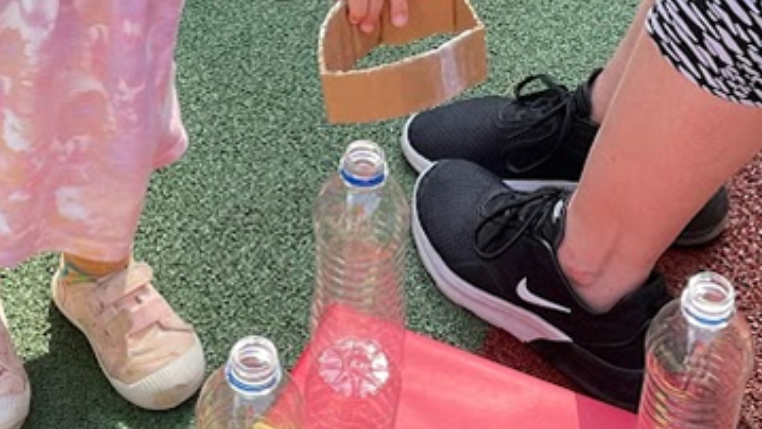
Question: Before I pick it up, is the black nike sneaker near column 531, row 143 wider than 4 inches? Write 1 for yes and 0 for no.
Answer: 0

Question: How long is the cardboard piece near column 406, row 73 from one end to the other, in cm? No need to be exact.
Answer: 11 centimetres

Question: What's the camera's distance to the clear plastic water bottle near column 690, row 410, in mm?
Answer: 1706 millimetres

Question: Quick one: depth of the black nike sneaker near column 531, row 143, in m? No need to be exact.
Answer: 1.97 metres

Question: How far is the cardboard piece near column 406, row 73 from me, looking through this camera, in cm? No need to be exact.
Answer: 166 centimetres

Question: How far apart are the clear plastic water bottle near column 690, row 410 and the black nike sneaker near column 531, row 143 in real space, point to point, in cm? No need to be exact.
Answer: 32 centimetres

